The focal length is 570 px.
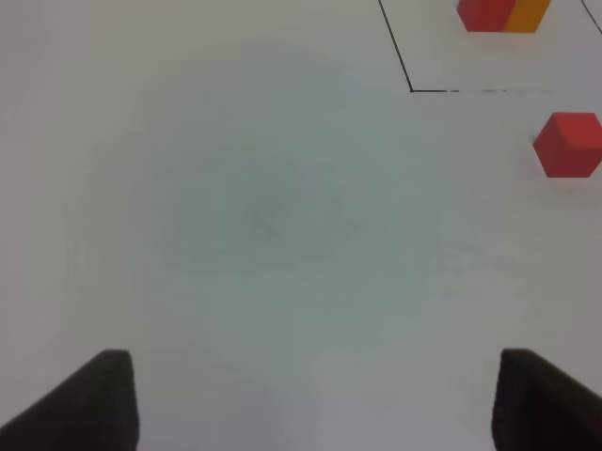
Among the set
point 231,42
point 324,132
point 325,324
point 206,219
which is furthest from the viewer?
point 231,42

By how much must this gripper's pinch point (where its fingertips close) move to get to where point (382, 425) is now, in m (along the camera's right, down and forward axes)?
(0.043, 0.090, 0.229)

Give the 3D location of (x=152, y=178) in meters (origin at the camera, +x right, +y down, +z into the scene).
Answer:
(-0.122, -0.041, 0.456)

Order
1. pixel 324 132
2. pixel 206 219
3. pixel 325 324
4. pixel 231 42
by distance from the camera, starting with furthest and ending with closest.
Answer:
pixel 231 42
pixel 324 132
pixel 206 219
pixel 325 324

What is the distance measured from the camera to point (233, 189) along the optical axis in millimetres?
456

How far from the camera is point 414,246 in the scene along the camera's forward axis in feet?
1.434

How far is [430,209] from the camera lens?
46.1 centimetres

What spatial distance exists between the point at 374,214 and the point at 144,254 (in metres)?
0.178

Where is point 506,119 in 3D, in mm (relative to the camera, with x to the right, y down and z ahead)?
(186, -102, 534)

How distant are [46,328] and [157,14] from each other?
356mm

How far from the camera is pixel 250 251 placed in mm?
422

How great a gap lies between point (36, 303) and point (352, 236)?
0.226m

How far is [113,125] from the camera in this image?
1.599 feet

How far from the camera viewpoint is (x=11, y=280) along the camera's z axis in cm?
39.0

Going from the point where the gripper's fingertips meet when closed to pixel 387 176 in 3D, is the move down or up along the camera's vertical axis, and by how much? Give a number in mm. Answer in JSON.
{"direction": "up", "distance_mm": 75}

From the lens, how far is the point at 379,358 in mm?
379

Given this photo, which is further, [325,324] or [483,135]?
[483,135]

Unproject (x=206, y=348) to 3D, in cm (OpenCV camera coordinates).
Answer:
(-6.5, 7.8, 37.3)

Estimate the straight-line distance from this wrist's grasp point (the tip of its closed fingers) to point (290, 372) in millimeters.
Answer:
252

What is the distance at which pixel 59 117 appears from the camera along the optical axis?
488mm

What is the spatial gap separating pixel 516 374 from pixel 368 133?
41.3 cm

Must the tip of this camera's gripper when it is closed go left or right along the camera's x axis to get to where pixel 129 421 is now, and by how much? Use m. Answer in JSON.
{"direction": "left", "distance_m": 0.039}

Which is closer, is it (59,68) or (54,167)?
(54,167)

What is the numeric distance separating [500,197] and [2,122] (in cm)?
41.8

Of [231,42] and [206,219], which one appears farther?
[231,42]

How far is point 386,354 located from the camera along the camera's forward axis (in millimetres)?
381

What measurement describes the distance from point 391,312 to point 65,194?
26.1 cm
